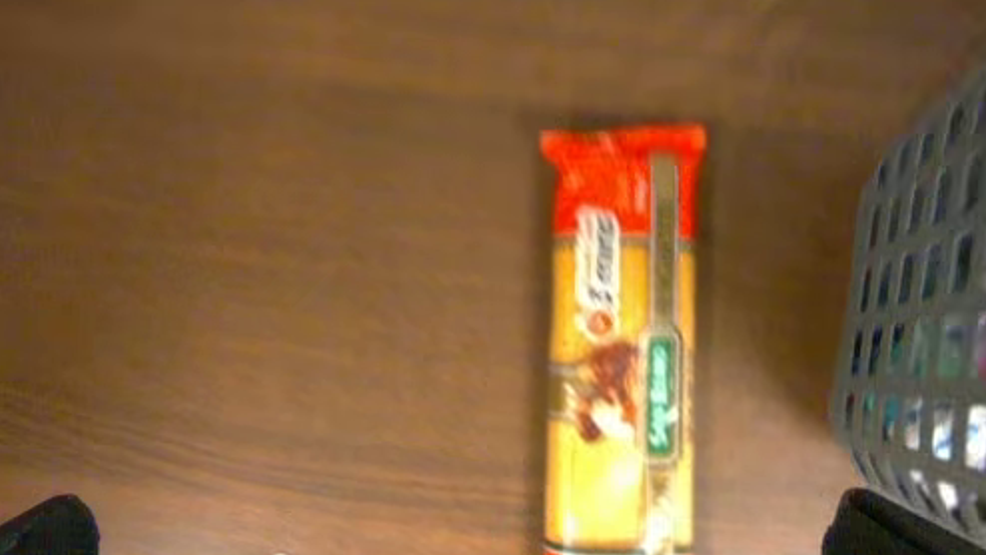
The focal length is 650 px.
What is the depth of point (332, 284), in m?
0.417
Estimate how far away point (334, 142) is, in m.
0.424
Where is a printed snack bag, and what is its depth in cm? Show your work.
Position in the image: (621, 452)
Endpoints: (550, 393), (688, 393)
Apparent size = 688 - 550 = 138 px
True size ≈ 8.0 cm
Distance = focal length × true size / apparent size = 650 × 8.0 / 138 = 37.7 cm
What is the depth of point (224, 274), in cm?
41.9
